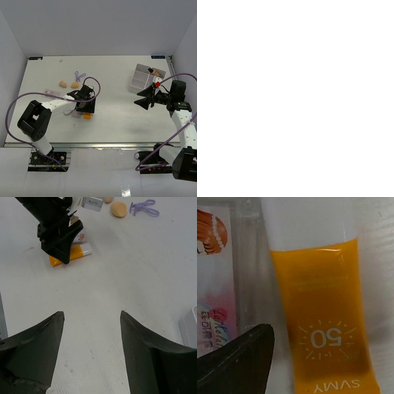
The scene depth at the orange tube at (322, 313) is 138 mm.
The distance between the camera and the spot at (291, 300) comes out to 136 mm.
The distance of the spot at (272, 243) from the orange tube at (322, 313) is about 35 mm.
Along the camera's viewing axis, the spot at (392, 238) is 142 mm out.
Measured from the camera, the spot at (230, 313) is 143 mm away.
The distance between the camera and the spot at (392, 309) comes out to 157 mm.
The vector from the spot at (392, 238) to the spot at (300, 317) has a length of 54 mm.
